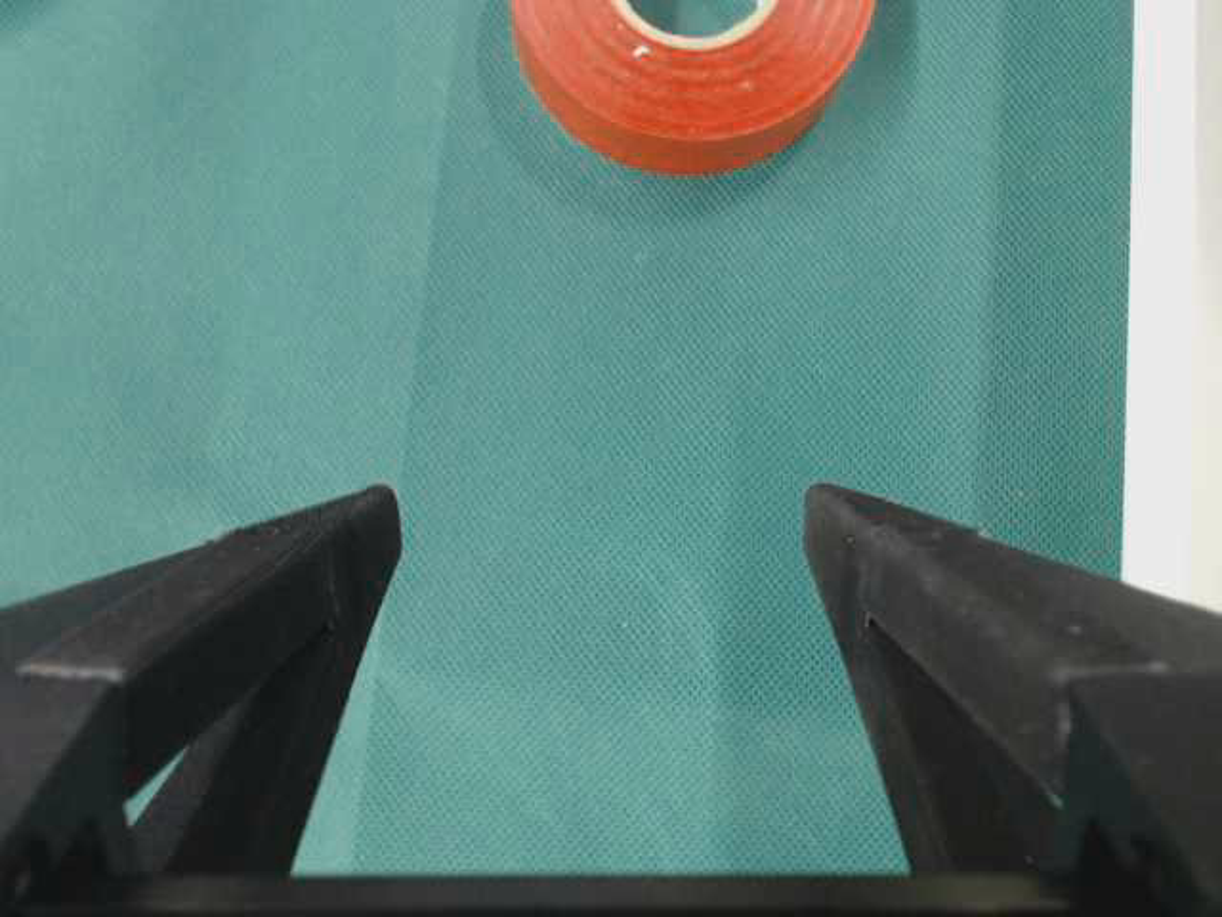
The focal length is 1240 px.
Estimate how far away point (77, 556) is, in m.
0.245
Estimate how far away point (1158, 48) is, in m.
0.221
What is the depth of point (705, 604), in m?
0.247
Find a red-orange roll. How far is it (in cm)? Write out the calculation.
Position in the image: (690, 67)
Edge pixels: (531, 87), (833, 87)
Size in the image = 833 - 531 = 302 px
Real size ≈ 6.1 cm
Depth = focal length × real size / size in the image = 1240 × 6.1 / 302 = 25.0 cm
